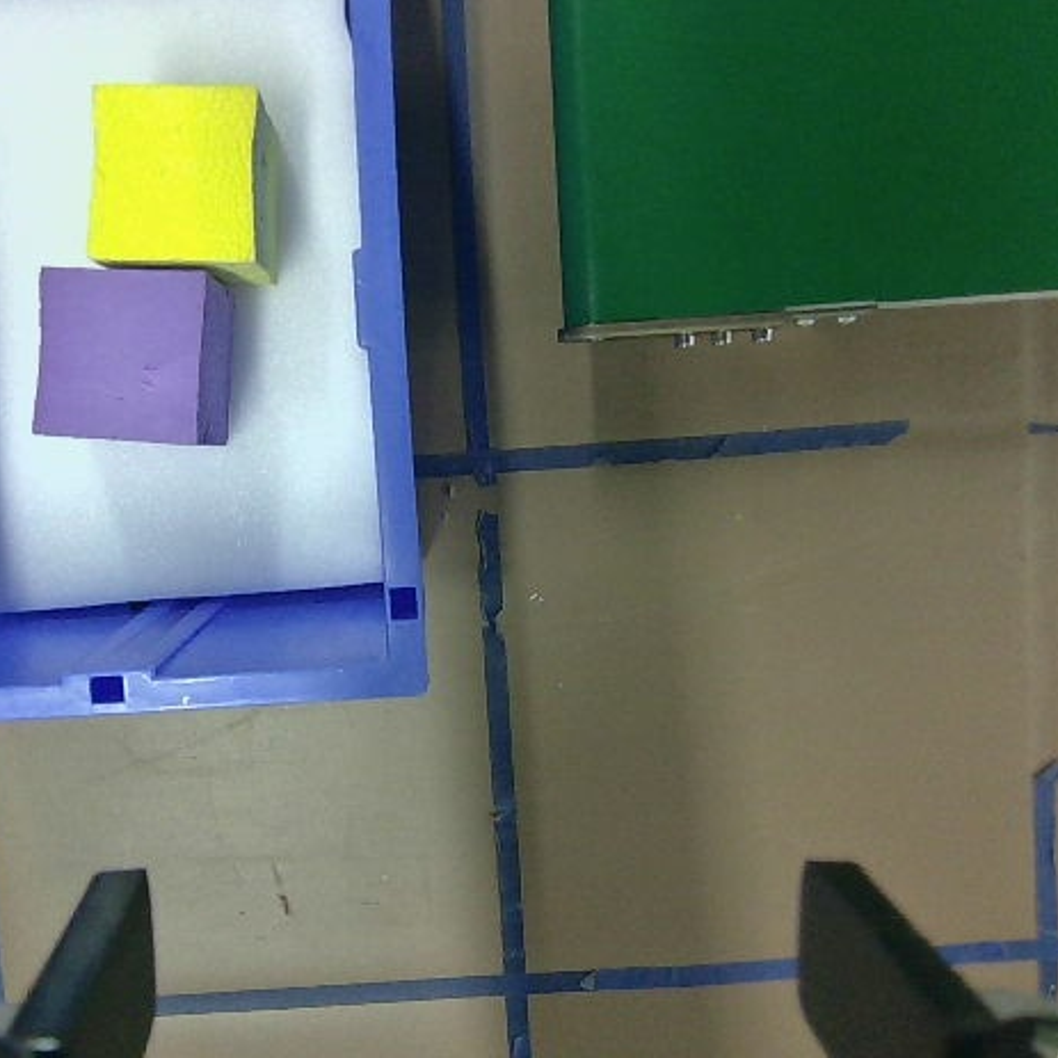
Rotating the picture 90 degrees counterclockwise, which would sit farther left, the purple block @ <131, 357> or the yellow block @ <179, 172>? the yellow block
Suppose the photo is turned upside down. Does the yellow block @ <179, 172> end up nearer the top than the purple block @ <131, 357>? no
